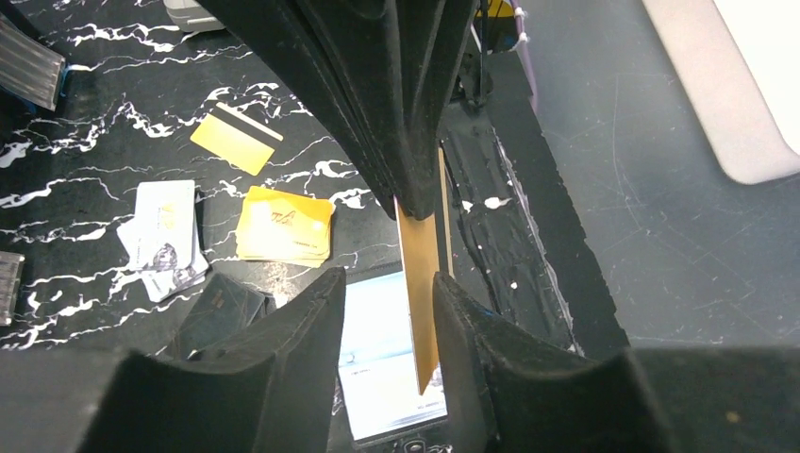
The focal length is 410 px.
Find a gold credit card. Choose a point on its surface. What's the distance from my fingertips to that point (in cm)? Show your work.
Where the fingertips would meet: pixel (386, 279), depth ≈ 14.9 cm
Gold credit card: pixel (228, 134), depth ≈ 44.2 cm
Ahead = object depth − fingertip depth = 44.2 − 14.9 = 29.3 cm
Right of the fingertips ≈ -17.6 cm
Down from the fingertips ≈ -12.2 cm
Distance = √(ahead² + right² + down²) = √(29.3² + (-17.6)² + (-12.2)²) = 36.3 cm
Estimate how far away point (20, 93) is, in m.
0.40
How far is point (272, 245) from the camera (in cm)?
39.6
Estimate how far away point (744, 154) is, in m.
0.44
